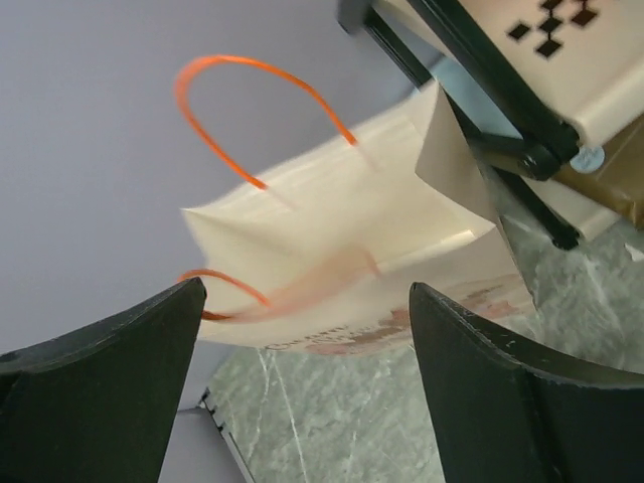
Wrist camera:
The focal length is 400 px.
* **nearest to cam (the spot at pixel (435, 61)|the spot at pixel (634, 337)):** the spot at pixel (634, 337)
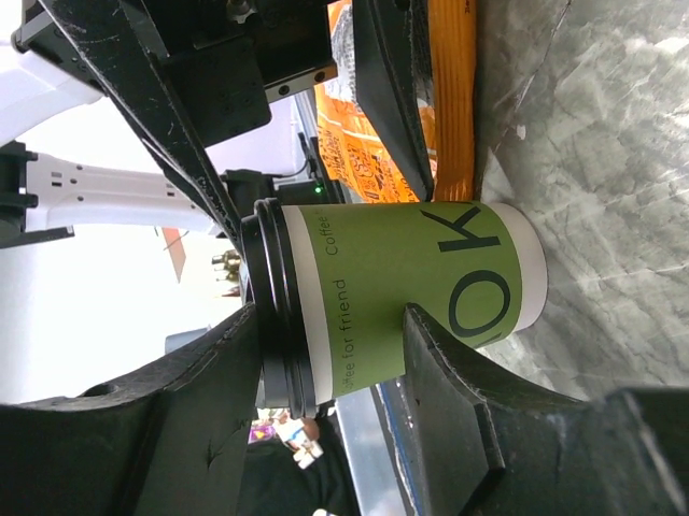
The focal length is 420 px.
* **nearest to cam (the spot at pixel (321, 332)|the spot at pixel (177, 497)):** the spot at pixel (177, 497)
